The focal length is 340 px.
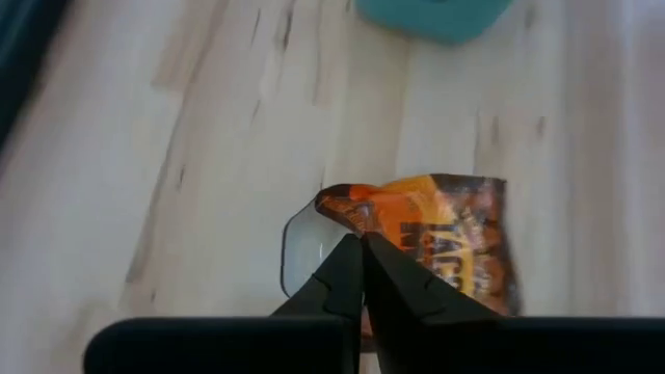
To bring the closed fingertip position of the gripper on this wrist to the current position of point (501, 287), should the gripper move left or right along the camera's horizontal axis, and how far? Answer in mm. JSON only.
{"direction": "right", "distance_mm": 68}

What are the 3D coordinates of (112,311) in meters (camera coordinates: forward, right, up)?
(0.172, -0.115, -0.062)

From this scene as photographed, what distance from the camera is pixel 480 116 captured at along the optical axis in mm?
201

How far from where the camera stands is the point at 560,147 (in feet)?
0.642

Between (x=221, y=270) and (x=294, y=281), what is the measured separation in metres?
0.039

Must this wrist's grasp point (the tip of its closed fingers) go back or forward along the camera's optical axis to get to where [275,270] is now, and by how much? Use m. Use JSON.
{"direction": "forward", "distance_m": 0.068}

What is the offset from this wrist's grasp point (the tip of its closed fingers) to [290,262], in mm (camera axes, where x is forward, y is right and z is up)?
(69, -34, -19)

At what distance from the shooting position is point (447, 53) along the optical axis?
212 mm

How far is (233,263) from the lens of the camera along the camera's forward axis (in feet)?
0.587

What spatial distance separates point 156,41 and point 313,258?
171 millimetres

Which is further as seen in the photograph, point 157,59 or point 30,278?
point 157,59

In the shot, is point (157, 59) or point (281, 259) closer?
point (281, 259)

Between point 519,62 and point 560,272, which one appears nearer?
point 560,272

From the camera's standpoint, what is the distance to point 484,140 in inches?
7.75

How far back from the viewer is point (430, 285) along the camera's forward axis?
0.070m

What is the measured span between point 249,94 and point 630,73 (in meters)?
0.237

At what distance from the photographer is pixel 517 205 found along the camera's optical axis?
0.187 meters

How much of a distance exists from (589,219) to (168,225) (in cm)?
23.2

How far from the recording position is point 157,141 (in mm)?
197

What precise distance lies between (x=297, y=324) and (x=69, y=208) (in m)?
0.210

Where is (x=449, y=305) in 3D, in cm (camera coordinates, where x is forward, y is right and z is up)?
(6.1, 2.1, -2.1)

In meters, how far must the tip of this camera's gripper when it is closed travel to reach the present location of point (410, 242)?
0.032

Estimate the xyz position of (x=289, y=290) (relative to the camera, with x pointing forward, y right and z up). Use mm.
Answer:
(175, -24, -52)

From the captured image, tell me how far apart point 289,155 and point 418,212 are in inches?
3.44

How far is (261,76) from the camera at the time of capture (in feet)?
0.682
